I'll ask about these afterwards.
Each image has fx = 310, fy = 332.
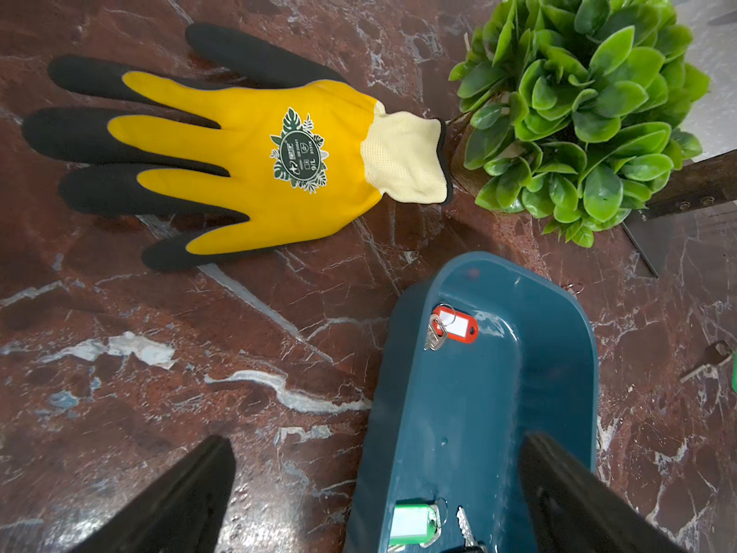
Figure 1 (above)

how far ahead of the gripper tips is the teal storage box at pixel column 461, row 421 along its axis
about 11.1 cm
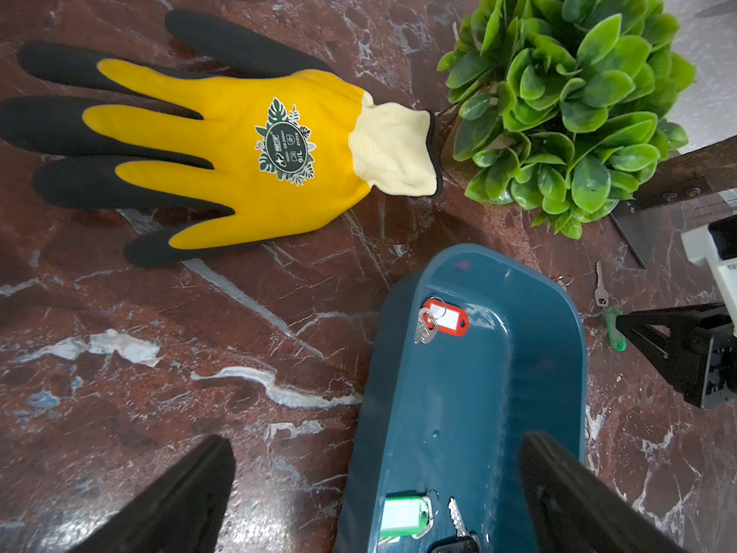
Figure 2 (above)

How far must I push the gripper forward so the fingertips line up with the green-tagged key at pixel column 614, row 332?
about 24.3 cm
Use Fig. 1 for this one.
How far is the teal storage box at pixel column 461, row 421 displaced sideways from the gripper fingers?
right by 7.0 cm
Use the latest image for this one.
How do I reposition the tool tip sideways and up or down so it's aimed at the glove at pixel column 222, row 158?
left by 8.6 cm, up by 6.4 cm
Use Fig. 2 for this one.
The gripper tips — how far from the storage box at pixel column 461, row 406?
about 18.4 cm
